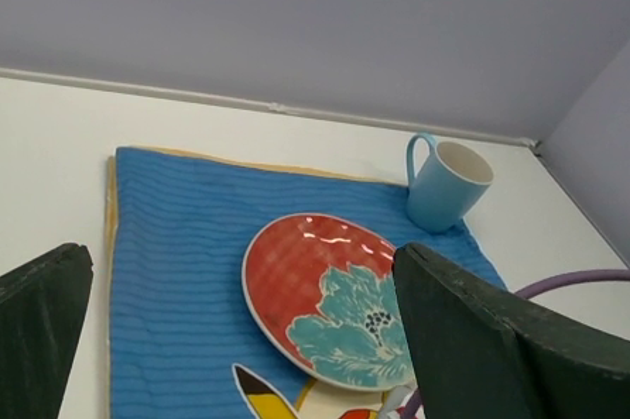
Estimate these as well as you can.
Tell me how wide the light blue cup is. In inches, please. It's about 3.9in across.
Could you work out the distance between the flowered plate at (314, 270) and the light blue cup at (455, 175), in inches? About 8.4in.
